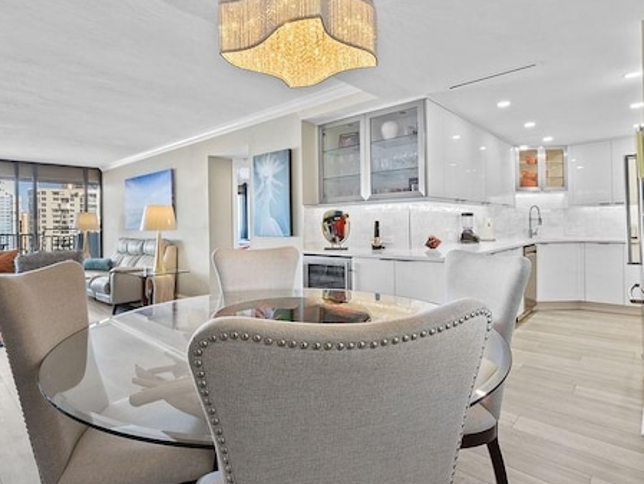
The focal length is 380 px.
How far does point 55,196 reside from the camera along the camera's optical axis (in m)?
7.60

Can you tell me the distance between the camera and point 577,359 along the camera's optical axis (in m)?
3.16

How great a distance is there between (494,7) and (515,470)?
7.37 ft

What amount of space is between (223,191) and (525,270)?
4654mm

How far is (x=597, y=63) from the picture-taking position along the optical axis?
2.60 m

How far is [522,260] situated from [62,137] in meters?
5.95

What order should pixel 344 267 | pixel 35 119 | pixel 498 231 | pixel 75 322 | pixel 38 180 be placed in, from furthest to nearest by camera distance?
pixel 38 180
pixel 498 231
pixel 35 119
pixel 344 267
pixel 75 322

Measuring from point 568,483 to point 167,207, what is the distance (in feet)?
15.6

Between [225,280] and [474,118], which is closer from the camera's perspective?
[225,280]

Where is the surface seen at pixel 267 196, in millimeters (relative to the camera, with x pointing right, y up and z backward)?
(-626, 535, -4279)

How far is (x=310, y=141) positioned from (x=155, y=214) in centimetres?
230

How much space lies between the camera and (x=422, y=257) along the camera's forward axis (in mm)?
3051

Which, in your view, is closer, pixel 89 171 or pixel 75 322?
pixel 75 322

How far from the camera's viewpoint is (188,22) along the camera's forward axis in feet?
7.31

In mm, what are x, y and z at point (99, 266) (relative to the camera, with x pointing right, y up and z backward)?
(-3727, -389, -6295)

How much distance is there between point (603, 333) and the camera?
387cm

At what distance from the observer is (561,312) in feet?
15.7

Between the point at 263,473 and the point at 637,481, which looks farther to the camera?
the point at 637,481

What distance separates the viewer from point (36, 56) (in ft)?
8.86

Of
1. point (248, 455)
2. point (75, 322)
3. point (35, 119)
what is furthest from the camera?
point (35, 119)

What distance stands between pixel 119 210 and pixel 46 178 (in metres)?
1.61

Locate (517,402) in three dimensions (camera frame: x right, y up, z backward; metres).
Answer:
(1.21, -0.99, -2.43)

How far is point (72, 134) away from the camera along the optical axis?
5041 millimetres
